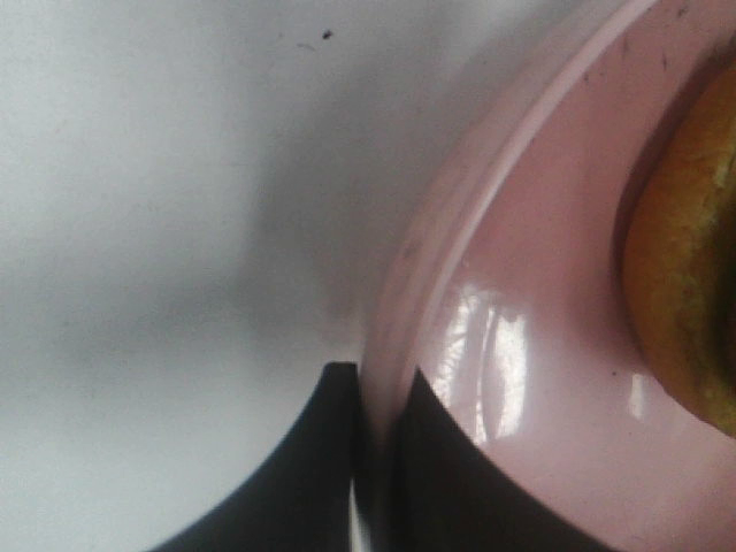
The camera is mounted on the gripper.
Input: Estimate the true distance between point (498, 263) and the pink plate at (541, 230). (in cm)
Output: 1.1 centimetres
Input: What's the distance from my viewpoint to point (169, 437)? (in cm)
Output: 13.5 centimetres
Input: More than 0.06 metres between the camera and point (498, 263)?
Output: yep
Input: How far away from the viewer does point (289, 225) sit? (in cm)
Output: 13.1 centimetres
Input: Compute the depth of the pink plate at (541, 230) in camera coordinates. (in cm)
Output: 11.6 centimetres
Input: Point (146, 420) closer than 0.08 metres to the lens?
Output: nope
